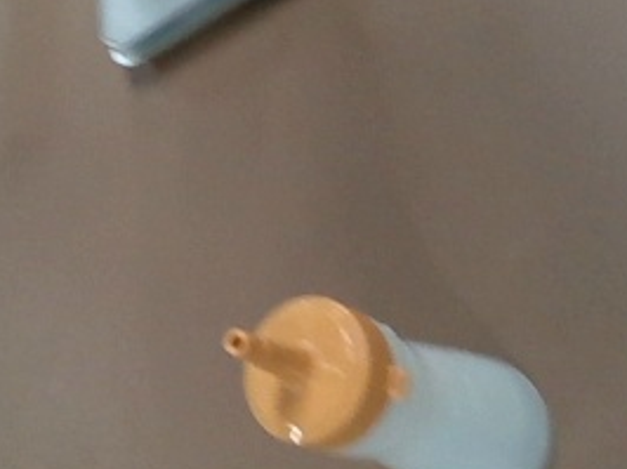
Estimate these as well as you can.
1. Estimate how far from the lens the orange cap is. In centimetres, please. Say it as you would aloud.
Thirty-two centimetres
2. What would you say the width of the orange cap is, in centimetres? Say it as you would aloud.
Six centimetres
